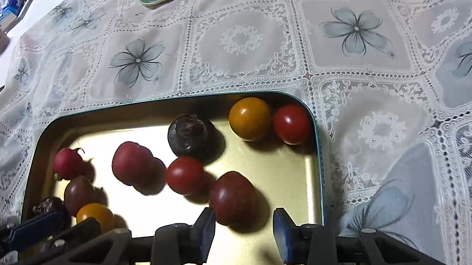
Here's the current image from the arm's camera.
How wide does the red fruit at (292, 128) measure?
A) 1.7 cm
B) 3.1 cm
B
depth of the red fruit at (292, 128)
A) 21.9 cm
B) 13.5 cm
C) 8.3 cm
A
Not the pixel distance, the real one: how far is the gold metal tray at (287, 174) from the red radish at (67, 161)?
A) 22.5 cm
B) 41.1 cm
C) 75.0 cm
A
